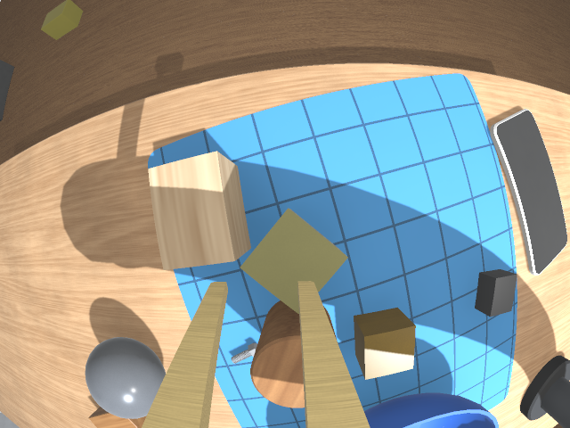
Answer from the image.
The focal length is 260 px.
Length of the straight line joining pixel (121, 197) and the bolt seen at (245, 353)? I need it in centimetres. Reply in plain English. It's about 15.2 centimeters.
Any idea how far pixel (530, 321) is from the cylinder seen at (280, 358)? I need it in centimetres. Reply in plain English. roughly 25.5 centimeters
Work out how much farther the bolt seen at (245, 353) lies from the camera than the cylinder seen at (280, 358) does. I need it in centimetres. Reply in plain English. The bolt seen at (245, 353) sits 5.7 centimeters further back.
how far apart the block seen at (293, 259) and the phone seen at (532, 187)
I need it in centimetres. Reply in plain English. approx 21.5 centimeters
Which sits closer to the camera, the phone seen at (532, 187) or the block seen at (293, 259), in this frame? Reply in plain English. the block
Who's closer to the camera, pixel (385, 24) or the ball seen at (124, 376)? Reply in plain English. The closer one is the ball seen at (124, 376).
